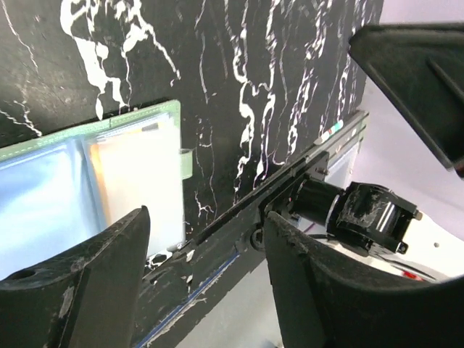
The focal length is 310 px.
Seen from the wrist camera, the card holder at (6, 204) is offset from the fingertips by 10 cm left.
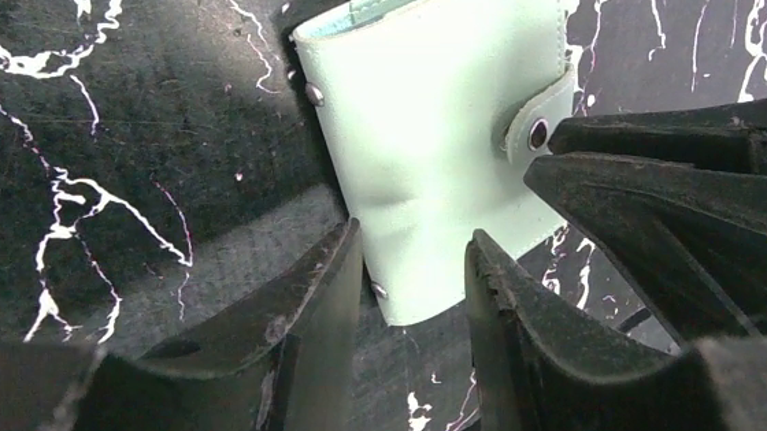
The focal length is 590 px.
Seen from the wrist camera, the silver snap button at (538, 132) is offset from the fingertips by 4 cm right.
